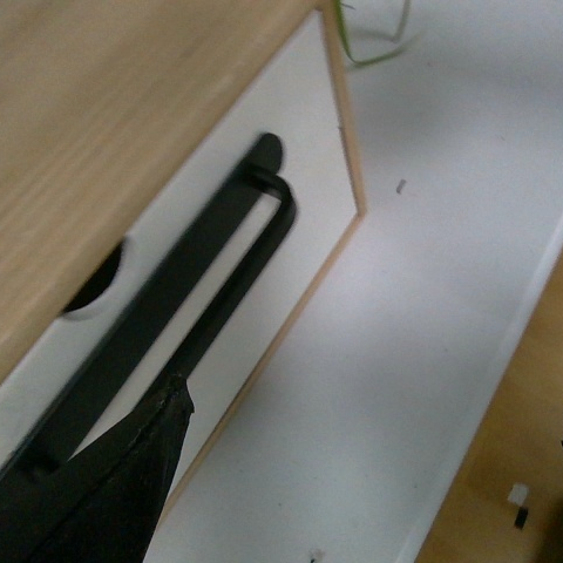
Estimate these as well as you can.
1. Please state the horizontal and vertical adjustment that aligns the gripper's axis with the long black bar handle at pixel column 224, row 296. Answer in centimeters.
5.5 cm left, 4.1 cm down.
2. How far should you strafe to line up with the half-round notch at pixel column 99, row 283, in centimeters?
10.2 cm left.
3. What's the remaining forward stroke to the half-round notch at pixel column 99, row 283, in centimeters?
8.9 cm.
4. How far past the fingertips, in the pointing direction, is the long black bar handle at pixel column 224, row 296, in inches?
4.2 in.
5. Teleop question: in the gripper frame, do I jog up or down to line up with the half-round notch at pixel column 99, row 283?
Down.
